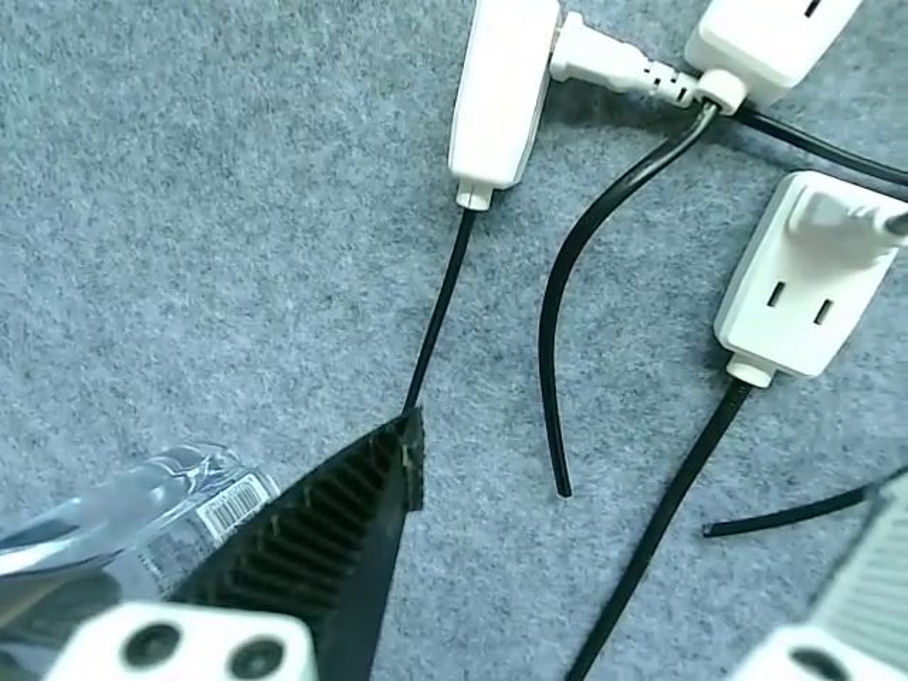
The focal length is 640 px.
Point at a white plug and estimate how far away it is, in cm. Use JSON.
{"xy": [830, 234], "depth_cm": 14.4}
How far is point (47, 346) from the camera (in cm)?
24.6
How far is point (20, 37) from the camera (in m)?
0.221
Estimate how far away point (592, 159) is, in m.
0.184
